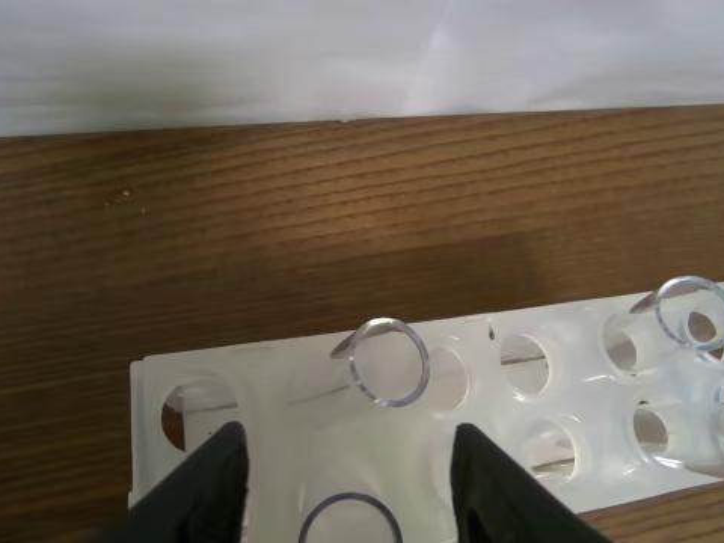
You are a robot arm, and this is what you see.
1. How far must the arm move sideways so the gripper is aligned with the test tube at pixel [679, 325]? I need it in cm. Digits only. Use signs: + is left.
-9.5
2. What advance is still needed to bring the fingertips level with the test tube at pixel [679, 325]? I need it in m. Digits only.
0.057
